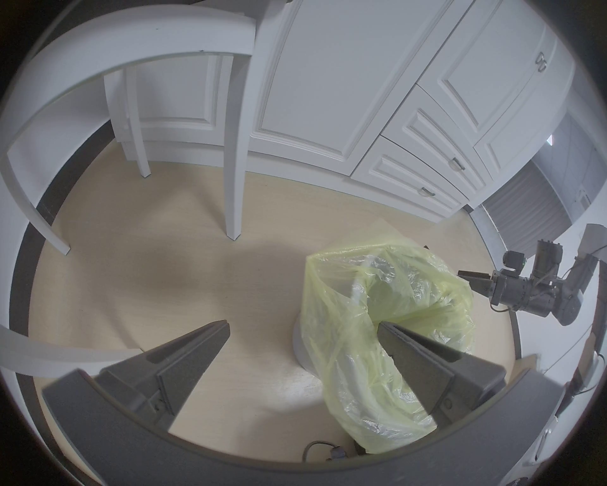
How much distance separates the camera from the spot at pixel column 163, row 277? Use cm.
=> 27.4
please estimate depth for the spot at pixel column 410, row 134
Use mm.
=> 391
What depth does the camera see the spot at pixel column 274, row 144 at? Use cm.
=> 42.2
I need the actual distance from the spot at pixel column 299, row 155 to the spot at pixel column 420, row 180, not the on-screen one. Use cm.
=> 50.3
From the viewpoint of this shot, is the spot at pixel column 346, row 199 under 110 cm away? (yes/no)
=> yes
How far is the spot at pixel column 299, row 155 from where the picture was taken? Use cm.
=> 46.5
